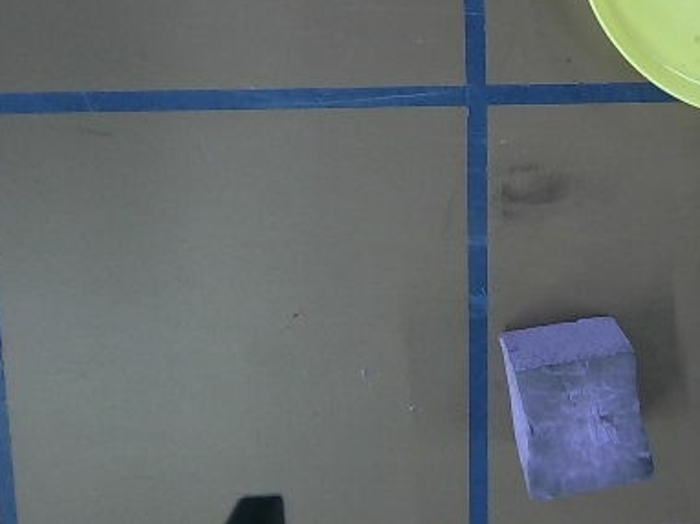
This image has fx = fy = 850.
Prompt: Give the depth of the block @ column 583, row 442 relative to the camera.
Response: about 38.0 centimeters

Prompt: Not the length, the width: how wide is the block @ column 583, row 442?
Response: about 5.7 centimeters

